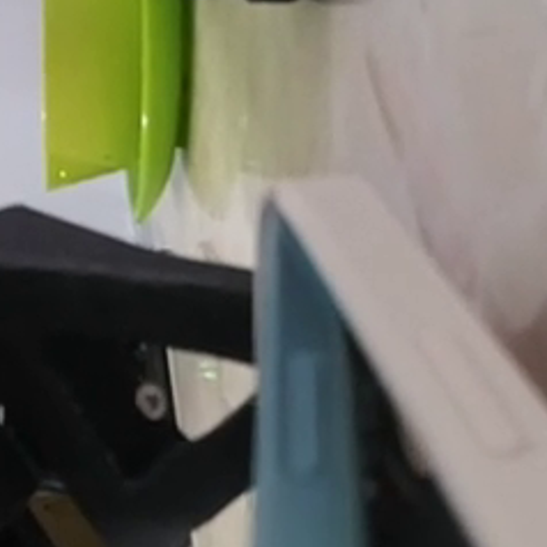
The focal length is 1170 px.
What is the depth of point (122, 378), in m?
0.202
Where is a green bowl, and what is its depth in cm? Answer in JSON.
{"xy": [111, 5], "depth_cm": 44.8}
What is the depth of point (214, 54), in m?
0.377
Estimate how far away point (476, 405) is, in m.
0.089
